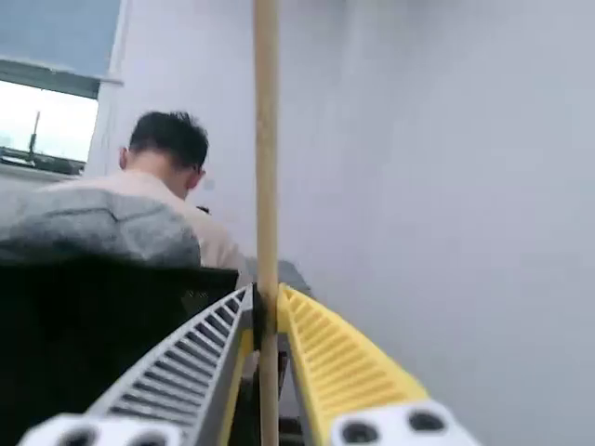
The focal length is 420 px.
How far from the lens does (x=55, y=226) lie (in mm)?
462

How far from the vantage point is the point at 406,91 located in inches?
63.89

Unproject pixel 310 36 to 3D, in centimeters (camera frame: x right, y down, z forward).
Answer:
(11.4, -88.2, 206.2)

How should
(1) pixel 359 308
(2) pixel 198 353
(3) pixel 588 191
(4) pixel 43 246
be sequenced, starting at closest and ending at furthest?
1. (2) pixel 198 353
2. (4) pixel 43 246
3. (3) pixel 588 191
4. (1) pixel 359 308

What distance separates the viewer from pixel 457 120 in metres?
1.313

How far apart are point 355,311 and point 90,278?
1.393 metres

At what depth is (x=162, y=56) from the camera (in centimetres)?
212.9

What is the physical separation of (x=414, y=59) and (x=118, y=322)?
1460 mm

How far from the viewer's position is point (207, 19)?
6.974ft

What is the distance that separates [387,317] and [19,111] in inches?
85.60

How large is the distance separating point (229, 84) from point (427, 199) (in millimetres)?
1191

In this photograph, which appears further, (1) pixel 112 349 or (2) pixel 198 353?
(1) pixel 112 349

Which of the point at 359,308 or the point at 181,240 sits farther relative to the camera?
the point at 359,308

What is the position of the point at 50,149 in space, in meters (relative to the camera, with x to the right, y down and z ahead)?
(-1.285, -0.374, 2.305)

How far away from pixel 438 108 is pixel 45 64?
2.010 metres

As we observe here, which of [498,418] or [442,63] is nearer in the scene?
[498,418]

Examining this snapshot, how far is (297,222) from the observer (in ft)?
6.735

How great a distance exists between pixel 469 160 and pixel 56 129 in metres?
2.105

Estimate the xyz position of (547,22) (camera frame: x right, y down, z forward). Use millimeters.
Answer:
(633, -477, 1029)

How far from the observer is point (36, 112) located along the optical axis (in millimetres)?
2290

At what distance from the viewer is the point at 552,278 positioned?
2.958 feet

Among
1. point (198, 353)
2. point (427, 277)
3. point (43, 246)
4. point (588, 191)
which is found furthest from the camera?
point (427, 277)

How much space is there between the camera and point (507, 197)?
1070 mm
